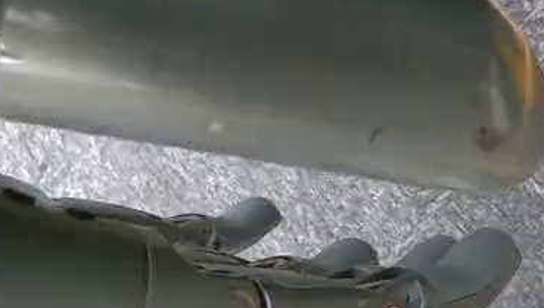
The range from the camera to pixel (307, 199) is 0.877m.
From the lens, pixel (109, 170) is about 1.124m away.
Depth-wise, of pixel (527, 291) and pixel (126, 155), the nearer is pixel (527, 291).
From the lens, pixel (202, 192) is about 1.003m away.
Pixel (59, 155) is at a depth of 1.204m.
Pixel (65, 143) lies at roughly 1.177m from the camera.
